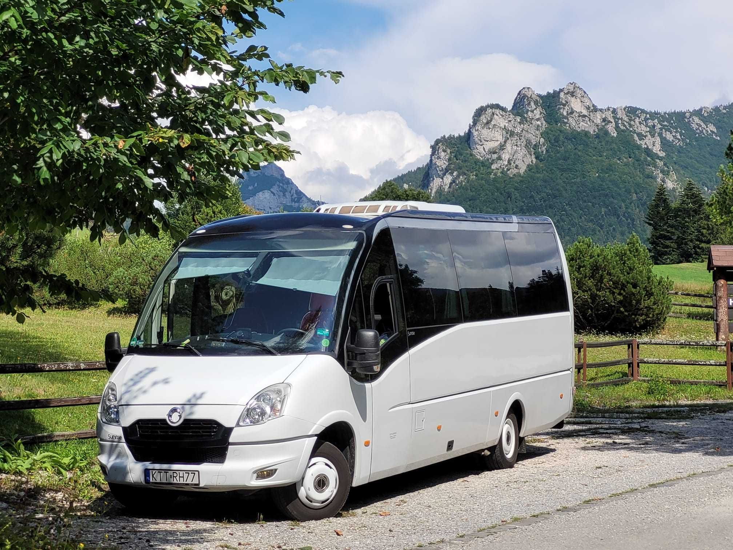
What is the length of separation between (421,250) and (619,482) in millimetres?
3322

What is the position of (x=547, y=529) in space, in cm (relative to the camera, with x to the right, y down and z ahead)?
(147, 207, 730)

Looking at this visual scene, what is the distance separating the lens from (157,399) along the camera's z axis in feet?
25.0

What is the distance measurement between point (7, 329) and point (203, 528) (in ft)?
88.0

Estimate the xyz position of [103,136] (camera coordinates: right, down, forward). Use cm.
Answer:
(-204, -108, 695)

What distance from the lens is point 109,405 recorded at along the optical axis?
790cm

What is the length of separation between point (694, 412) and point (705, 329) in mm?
25833

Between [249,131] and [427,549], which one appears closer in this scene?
[427,549]

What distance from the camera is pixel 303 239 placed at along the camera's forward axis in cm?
888

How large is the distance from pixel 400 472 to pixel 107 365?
10.6ft

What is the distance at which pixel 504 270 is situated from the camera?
11.6 m

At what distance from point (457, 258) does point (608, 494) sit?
3.21m

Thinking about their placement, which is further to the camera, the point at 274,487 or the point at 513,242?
the point at 513,242

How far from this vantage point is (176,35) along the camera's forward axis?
22.2 ft

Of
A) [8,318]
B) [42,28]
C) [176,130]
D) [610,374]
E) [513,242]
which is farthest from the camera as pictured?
[8,318]

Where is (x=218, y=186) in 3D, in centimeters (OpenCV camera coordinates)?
(-138, -83, 834)

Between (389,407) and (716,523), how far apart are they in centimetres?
311

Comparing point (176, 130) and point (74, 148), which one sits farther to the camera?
point (176, 130)

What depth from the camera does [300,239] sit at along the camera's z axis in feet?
29.1

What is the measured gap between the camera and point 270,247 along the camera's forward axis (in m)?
8.84

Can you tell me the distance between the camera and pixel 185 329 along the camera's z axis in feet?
28.0

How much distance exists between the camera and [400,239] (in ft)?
31.3

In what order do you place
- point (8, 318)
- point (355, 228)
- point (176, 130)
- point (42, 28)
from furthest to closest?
point (8, 318) > point (355, 228) > point (176, 130) > point (42, 28)
